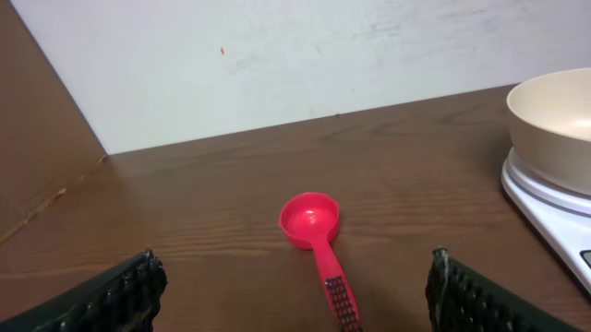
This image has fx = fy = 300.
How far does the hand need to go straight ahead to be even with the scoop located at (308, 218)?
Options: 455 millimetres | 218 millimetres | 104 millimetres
218 millimetres

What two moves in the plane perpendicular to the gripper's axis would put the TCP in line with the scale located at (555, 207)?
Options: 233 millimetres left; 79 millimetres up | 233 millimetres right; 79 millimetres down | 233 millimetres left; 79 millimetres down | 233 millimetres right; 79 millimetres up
233 millimetres right; 79 millimetres down

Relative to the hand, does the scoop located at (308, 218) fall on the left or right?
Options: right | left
right

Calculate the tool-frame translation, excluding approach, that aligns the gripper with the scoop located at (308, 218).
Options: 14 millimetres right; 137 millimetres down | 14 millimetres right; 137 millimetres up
14 millimetres right; 137 millimetres down

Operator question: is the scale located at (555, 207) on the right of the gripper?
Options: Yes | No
Yes

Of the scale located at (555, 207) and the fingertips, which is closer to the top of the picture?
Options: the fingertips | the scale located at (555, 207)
the scale located at (555, 207)

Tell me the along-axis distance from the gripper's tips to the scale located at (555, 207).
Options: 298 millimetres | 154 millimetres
154 millimetres

